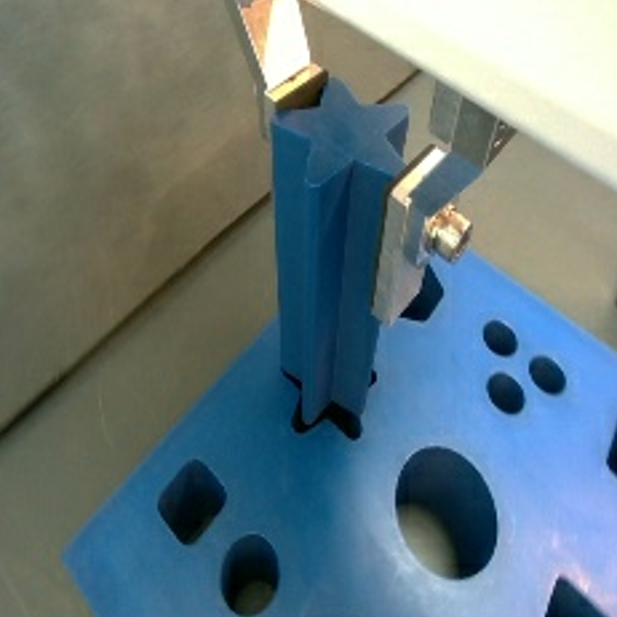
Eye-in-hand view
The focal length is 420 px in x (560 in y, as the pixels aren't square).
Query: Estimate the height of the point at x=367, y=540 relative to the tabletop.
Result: Its height is 0.052 meters.
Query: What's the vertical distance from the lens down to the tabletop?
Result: It's 0.223 meters up.
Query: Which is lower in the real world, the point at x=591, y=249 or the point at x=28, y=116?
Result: It's the point at x=591, y=249.
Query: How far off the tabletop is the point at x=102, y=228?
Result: Its height is 0.041 meters.
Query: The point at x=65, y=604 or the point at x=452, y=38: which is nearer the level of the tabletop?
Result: It's the point at x=65, y=604.
